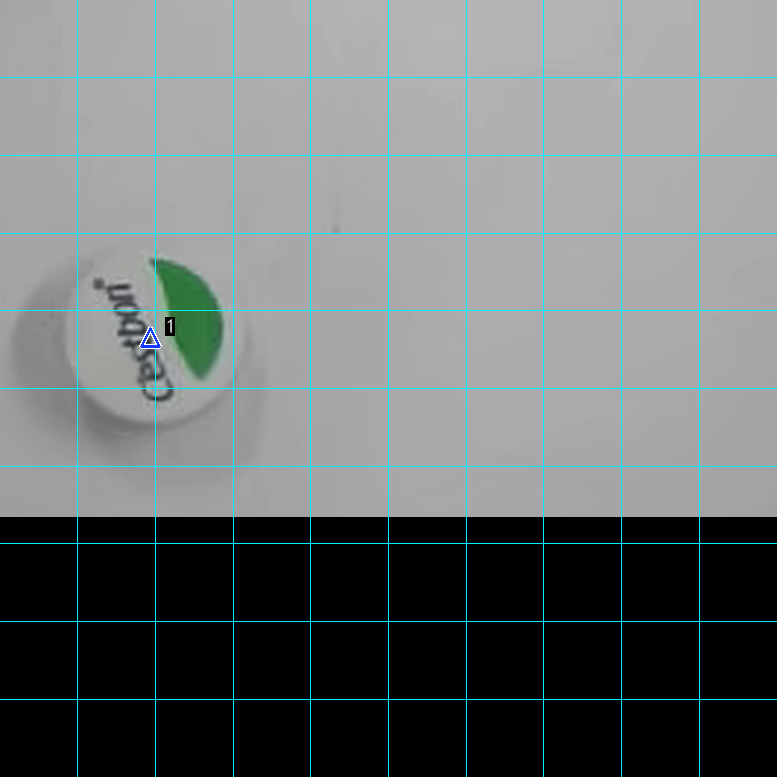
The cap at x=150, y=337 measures 2.6 centimetres across.
